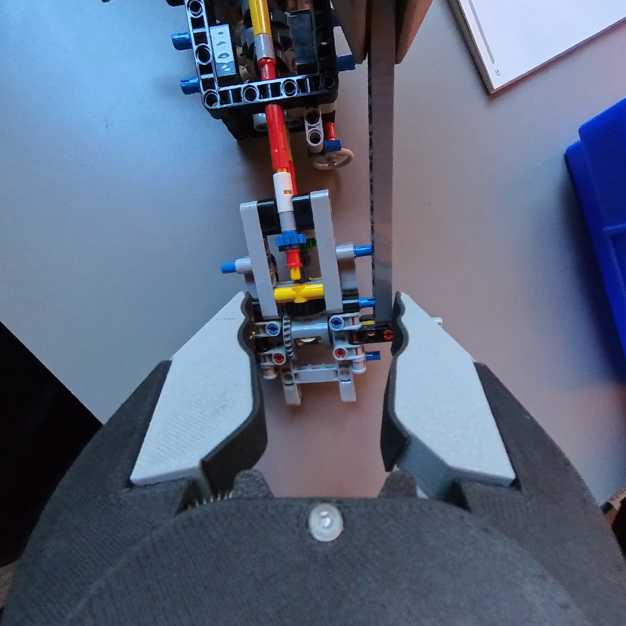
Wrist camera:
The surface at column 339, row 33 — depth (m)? Roughly 0.165 m.
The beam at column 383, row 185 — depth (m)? Roughly 0.116 m.
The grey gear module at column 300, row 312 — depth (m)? Roughly 0.144 m.
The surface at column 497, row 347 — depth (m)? Roughly 0.199 m.
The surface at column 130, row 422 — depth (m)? Roughly 0.072 m.
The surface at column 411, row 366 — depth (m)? Roughly 0.088 m.
